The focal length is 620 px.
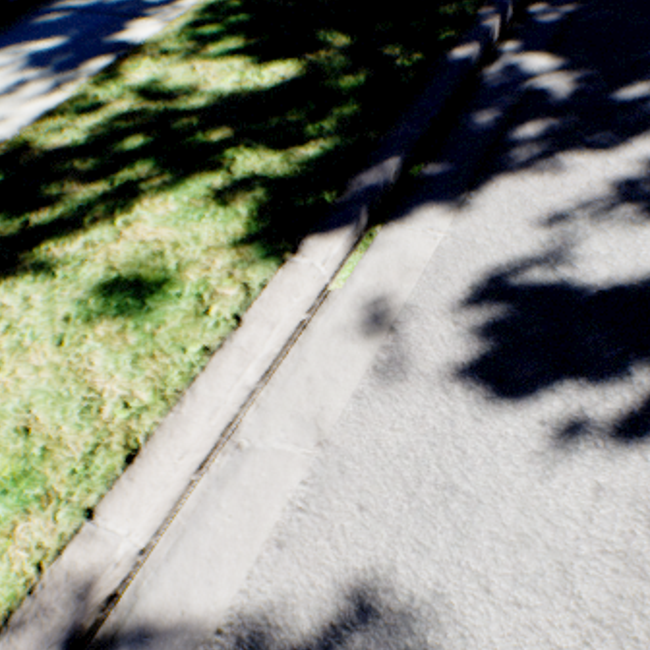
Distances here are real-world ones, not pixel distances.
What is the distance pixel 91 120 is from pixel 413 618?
327 centimetres

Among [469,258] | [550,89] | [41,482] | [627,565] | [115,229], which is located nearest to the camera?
[627,565]

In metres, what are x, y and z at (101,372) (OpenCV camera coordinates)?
(-0.82, 0.20, 2.47)

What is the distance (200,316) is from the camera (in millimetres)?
2601

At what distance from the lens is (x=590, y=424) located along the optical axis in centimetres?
206

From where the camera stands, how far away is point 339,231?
2853 millimetres

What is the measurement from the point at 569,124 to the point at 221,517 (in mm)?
2740

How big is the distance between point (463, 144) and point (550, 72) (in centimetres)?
90

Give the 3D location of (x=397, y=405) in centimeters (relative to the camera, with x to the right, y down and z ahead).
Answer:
(28, 30, 227)

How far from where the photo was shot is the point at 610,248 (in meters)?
2.67

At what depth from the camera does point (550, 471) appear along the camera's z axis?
1957 mm

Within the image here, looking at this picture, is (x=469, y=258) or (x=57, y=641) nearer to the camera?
(x=57, y=641)

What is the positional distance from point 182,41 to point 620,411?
366 centimetres

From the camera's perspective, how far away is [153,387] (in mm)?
2368

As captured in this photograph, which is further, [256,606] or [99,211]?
[99,211]

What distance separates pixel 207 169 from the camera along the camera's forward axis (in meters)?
3.35

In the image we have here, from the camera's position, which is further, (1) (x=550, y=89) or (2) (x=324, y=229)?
(1) (x=550, y=89)

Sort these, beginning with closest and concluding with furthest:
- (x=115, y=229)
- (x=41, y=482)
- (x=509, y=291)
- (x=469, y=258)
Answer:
(x=41, y=482) → (x=509, y=291) → (x=469, y=258) → (x=115, y=229)

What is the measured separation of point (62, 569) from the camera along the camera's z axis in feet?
6.23

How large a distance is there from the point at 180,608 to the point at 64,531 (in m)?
0.45

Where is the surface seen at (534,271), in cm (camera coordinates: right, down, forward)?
(91, -22, 265)

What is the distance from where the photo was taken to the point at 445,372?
2.34m

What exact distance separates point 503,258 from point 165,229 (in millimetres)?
1536
